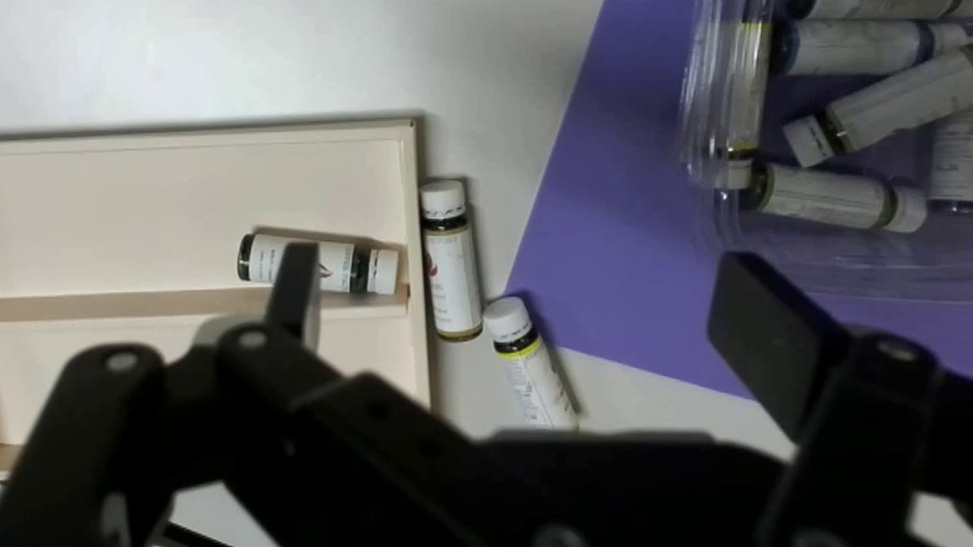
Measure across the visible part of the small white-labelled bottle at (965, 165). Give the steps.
True size ~ 4.5 cm
Edge pixels: (961, 212), (970, 109)
Apparent size = sqrt((970 - 961)**2 + (212 - 109)**2) = 103 px
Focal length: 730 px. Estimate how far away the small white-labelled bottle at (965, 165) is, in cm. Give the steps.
Distance = focal length * true size / apparent size = 730 * 4.5 / 103 = 31.9 cm
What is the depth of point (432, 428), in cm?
8.9
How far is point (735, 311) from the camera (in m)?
0.152
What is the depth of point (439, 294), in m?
0.362
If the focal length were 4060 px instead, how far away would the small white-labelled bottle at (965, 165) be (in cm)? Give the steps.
Distance = focal length * true size / apparent size = 4060 * 4.5 / 103 = 177.4 cm
